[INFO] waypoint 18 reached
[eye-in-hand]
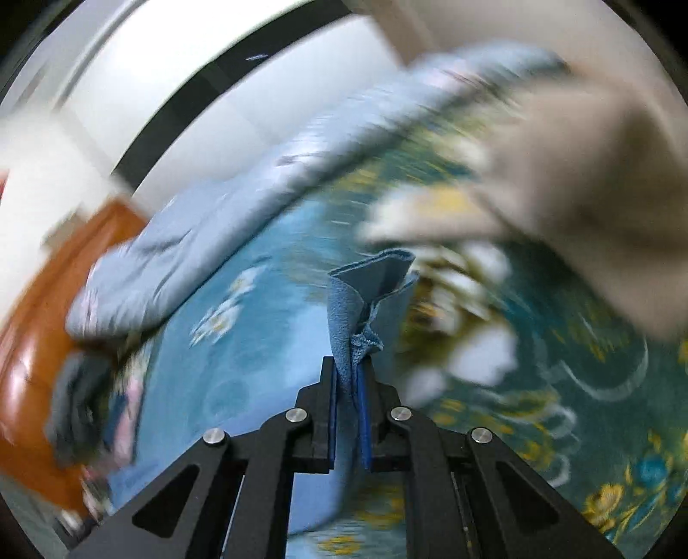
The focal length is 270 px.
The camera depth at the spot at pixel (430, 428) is 72 millimeters.
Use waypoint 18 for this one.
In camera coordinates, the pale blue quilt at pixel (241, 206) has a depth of 602 millimeters.
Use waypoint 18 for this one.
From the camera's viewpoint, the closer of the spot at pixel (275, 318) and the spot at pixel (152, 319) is the spot at pixel (275, 318).
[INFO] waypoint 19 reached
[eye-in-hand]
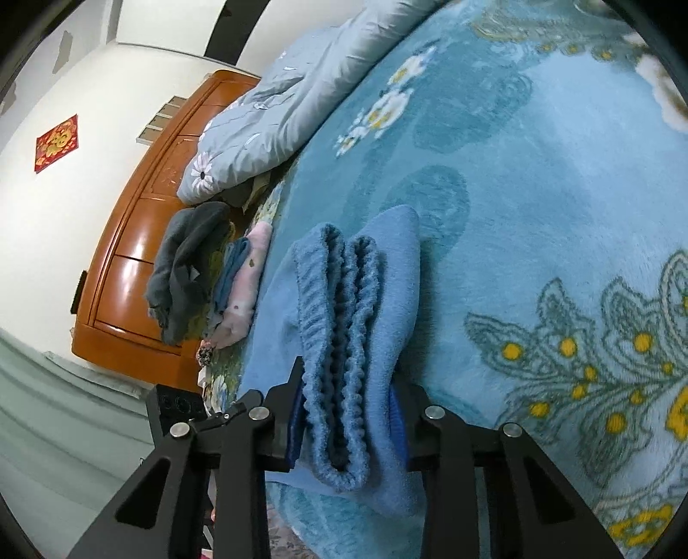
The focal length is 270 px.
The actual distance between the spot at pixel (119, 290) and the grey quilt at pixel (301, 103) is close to 878 millimeters.
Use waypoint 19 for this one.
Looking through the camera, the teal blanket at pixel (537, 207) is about 92 millimeters away.
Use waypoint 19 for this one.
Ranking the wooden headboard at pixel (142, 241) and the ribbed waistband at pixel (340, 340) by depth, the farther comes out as the wooden headboard.
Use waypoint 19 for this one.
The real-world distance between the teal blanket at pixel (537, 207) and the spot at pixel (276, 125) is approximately 706 millimeters.
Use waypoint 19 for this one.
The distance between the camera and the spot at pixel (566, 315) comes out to 72 millimeters.
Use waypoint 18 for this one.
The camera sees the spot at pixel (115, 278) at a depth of 716 millimeters.
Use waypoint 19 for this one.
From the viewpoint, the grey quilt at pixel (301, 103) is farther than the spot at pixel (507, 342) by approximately 412 millimeters.
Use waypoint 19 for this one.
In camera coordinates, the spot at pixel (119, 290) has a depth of 725 millimeters.
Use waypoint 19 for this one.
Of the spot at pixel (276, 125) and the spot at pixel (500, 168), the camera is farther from the spot at pixel (276, 125).
